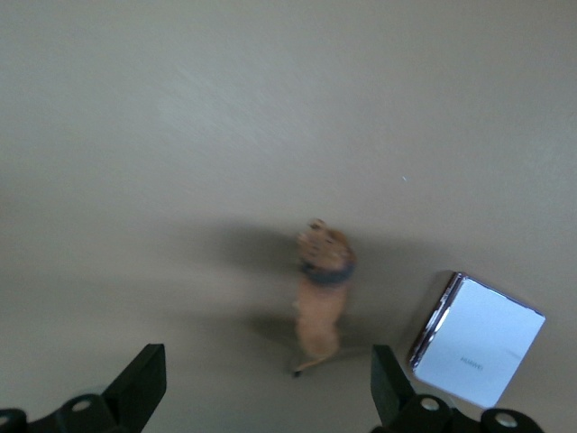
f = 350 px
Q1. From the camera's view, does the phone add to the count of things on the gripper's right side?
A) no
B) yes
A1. B)

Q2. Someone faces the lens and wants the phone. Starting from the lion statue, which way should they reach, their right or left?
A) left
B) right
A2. A)

